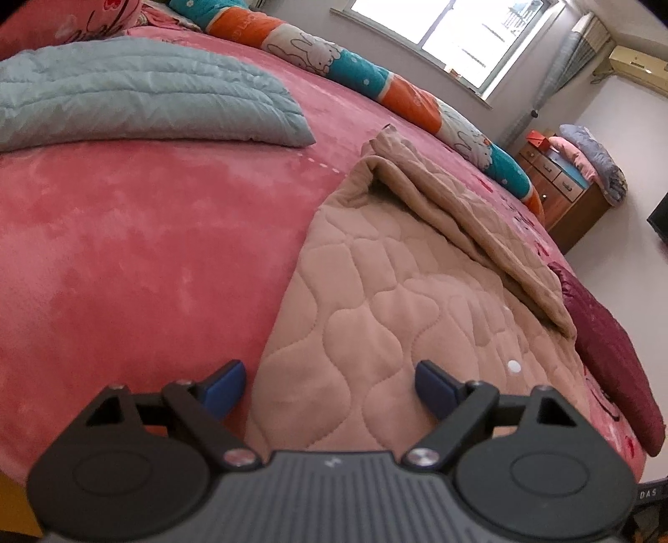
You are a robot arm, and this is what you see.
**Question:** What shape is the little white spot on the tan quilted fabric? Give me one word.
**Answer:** Round

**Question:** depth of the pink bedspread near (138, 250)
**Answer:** About 6.2 inches from the camera.

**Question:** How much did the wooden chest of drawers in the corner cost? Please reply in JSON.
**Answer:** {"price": null, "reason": "The photo doesn't show what the chest of drawers cost."}

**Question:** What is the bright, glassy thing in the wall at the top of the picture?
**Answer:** A window

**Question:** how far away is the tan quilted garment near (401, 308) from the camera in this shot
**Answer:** The tan quilted garment near (401, 308) sits about 7.3 inches away.

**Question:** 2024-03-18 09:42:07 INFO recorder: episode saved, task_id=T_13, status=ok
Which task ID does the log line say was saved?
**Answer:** The log line gives the task ID as T_13.

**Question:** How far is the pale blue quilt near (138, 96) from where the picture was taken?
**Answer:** That's 8.0 inches.

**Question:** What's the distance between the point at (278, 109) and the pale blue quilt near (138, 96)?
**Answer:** My estimate is 6.9 inches.

